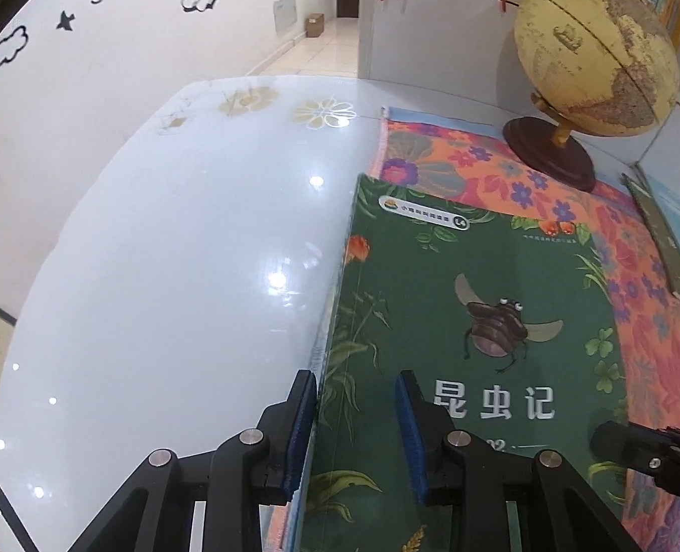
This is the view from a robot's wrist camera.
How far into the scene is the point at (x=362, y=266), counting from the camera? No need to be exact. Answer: 0.15 metres
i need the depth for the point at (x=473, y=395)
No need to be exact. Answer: 0.12 metres
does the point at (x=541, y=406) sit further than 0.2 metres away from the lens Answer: no
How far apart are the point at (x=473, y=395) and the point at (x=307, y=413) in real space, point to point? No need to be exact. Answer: 0.08 metres
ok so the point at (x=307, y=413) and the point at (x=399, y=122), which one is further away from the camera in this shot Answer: the point at (x=399, y=122)
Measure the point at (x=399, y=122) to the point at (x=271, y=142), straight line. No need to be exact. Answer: 0.14 metres
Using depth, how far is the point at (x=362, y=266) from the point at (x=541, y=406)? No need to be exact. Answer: 0.11 metres
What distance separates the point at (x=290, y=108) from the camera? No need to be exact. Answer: 0.34 metres
